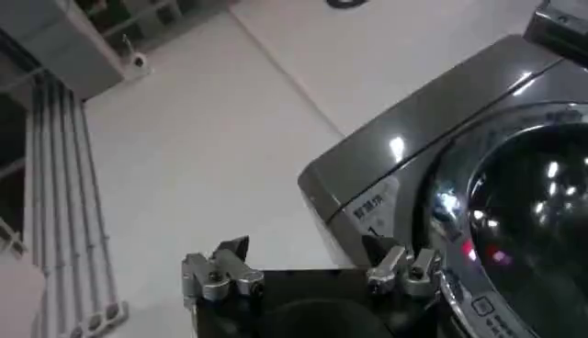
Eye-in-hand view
Question: Quick one: depth of the door seen at [533, 203]? In centimetres, please. Leave out the unit.
Answer: 58

Question: So how far away from us is the surface at [151, 245] in this picture? In centimetres, please. Leave out the unit.
Answer: 155

Question: I want to know how far the surface at [183, 43] is from the camera. In centimetres, please. Leave out the unit.
Answer: 255

Question: Judge whether the surface at [73, 43] lies more than 400 centimetres away from the camera. Return a boolean.
Answer: false

Question: Answer this for the image: the surface at [16, 70] closer to the camera than the surface at [537, 174]? Return a boolean.
Answer: false

Question: depth of the surface at [241, 57]
In centimetres, please. Leave out the unit.
Answer: 226

